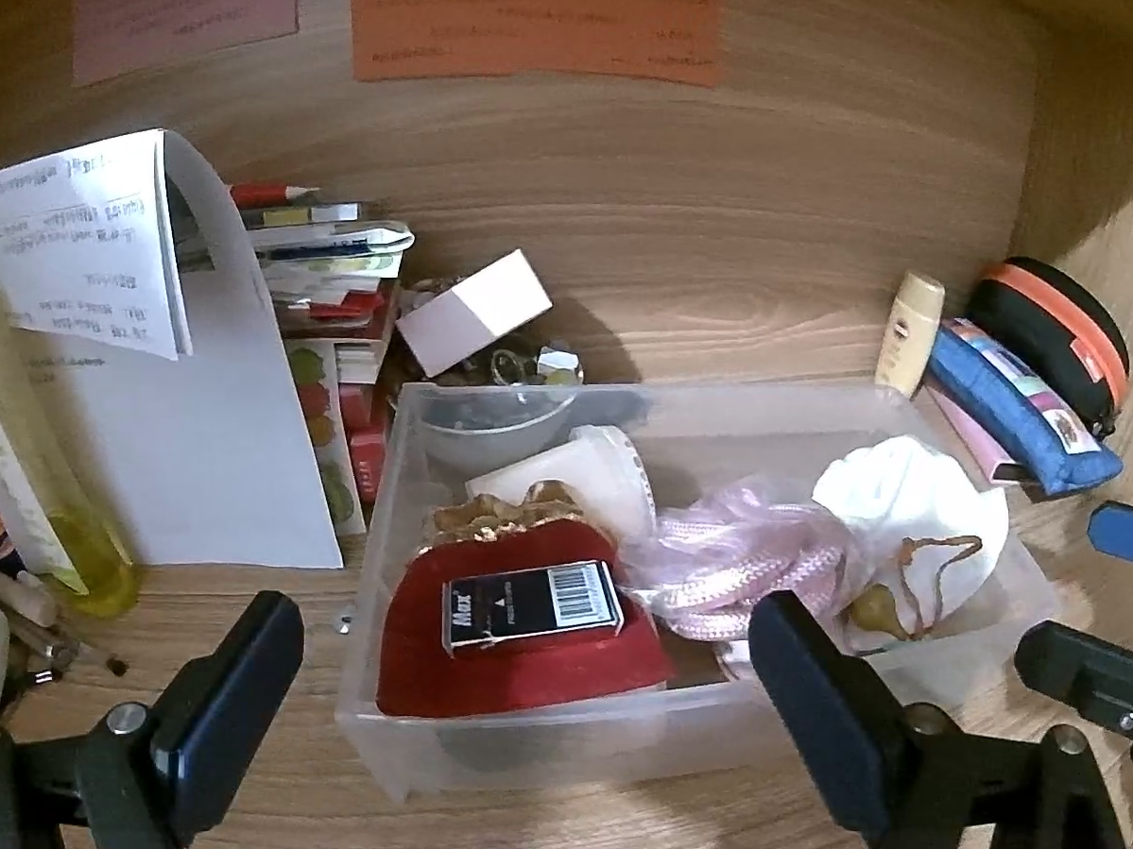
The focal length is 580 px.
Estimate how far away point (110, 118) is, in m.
0.24
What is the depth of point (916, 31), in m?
0.26
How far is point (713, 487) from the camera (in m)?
0.30
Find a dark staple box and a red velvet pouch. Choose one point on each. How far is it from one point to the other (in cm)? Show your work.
Dark staple box: at (531, 611), depth ≈ 15.9 cm
Red velvet pouch: at (526, 665), depth ≈ 14.9 cm
Difference across the image ≈ 1.3 cm
Depth difference = 15.9 − 14.9 = 1.0 cm
Distance = √(difference across the image² + depth difference²) = √(1.3² + 1.0²) = 1.6 cm
